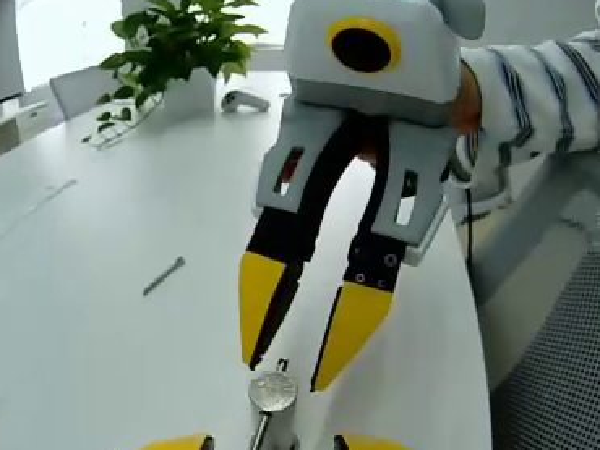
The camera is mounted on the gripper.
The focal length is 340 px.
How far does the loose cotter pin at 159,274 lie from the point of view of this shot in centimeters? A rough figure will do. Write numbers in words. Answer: Twenty-eight centimetres
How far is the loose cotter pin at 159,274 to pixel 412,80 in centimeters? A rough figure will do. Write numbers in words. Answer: Twenty-five centimetres
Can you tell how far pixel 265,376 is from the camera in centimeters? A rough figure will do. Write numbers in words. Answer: Thirteen centimetres
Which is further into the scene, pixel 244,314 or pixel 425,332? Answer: Pixel 425,332
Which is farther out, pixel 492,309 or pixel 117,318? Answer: Pixel 492,309
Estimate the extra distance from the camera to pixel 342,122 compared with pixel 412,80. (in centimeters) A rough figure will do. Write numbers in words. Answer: Three centimetres
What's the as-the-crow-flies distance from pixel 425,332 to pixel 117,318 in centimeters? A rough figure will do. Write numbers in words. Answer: Twenty-four centimetres
